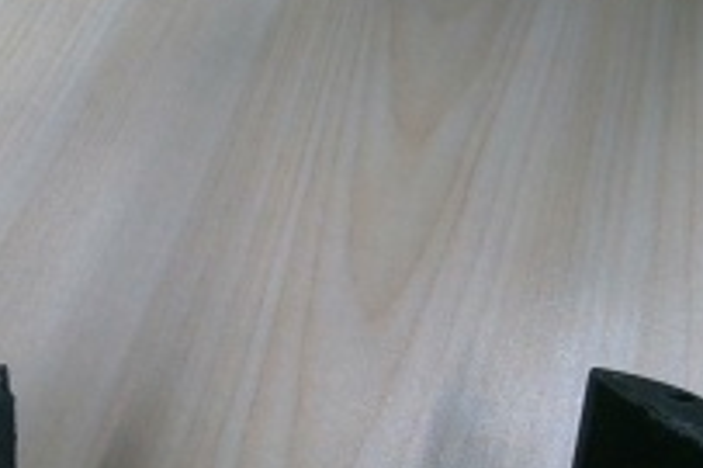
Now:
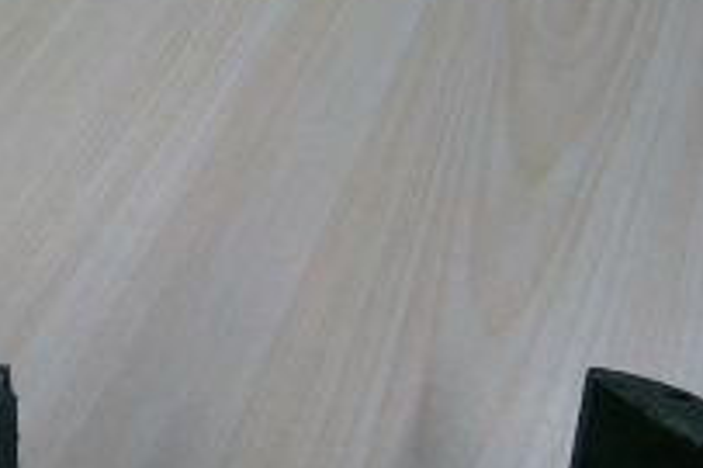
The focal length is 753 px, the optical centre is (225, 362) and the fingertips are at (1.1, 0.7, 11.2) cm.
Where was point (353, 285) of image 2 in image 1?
[220, 276]
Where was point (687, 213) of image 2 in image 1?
[581, 167]
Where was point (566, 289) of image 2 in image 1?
[451, 261]
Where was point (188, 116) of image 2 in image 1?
[39, 101]
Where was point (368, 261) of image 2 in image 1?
[236, 248]
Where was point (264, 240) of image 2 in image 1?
[122, 234]
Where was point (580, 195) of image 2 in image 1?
[466, 157]
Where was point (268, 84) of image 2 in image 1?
[126, 60]
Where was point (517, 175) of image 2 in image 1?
[398, 139]
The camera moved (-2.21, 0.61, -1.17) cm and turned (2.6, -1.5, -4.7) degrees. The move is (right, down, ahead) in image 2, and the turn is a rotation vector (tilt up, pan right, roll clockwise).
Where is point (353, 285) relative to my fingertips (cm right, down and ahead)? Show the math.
In image 1: (220, 276)
Lens distortion: small
With the camera's turn undone = (220, 276) rotated by (-2.6, 1.5, 4.7) degrees = (245, 311)
Shift in x = 245 - 353 = -108 px
Pixels from centre = 245 - 225 = 20 px
Depth = (focal length * move right - pixels from centre * move ahead) / shift = (753 * (-2.21) - 20 * (-1.17)) / (-108) = (-1664.13 - (-23.4)) / (-108) = -1640.73 / (-108) = 15.2 cm
Right of the camera = (x - centre x) * depth / focal length = (353 - 225) * 15.2 / 753 = 2.6 cm
Down from the camera = (y - centre y) * depth / focal length = (285 - 362) * 15.2 / 753 = -1.6 cm
Offset = (right, down, depth) - fingertips = (2.6, -1.6, 15.2) - (1.1, 0.7, 11.2) = (1.5, -2.3, 4.0) cm
Would closing now pinch that exact spot? no
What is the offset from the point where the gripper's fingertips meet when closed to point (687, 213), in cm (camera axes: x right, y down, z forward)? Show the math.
In image 1: (581, 167)
Lens distortion: small
With the camera's turn undone = (581, 167) rotated by (-2.6, 1.5, 4.7) degrees = (615, 231)
Shift in x = 615 - 687 = -72 px
Pixels from centre = 615 - 225 = 390 px
Depth = (focal length * move right - pixels from centre * move ahead) / shift = (753 * (-2.21) - 390 * (-1.17)) / (-72) = (-1664.13 - (-456.3)) / (-72) = -1207.83 / (-72) = 16.8 cm
Right of the camera: about 10.5 cm
Down from the camera: about -3.3 cm
Offset = (right, down, depth) - fingertips = (10.5, -3.3, 16.8) - (1.1, 0.7, 11.2) = (9.4, -4.0, 5.6) cm
Would closing now pinch that exact spot? no
